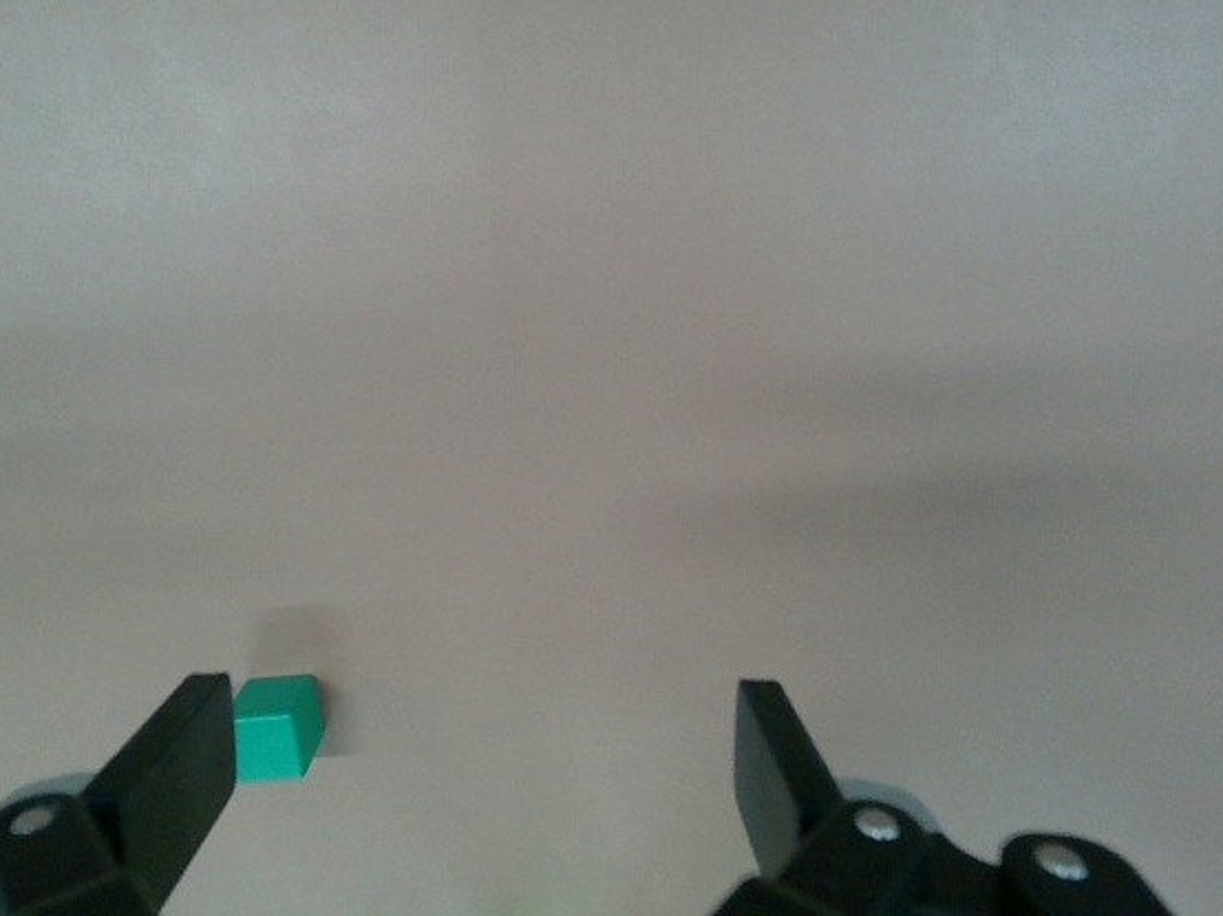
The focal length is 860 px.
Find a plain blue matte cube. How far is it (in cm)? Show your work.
Location: (277, 707)
Opposite edges: (279, 678), (279, 778)
Apparent span = 778 - 678 = 100 px
Real span ≈ 6.4 cm
Depth = focal length × real span / apparent span = 860 × 6.4 / 100 = 55.0 cm
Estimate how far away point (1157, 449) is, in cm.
55.4
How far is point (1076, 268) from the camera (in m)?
0.53
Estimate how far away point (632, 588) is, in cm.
58.2
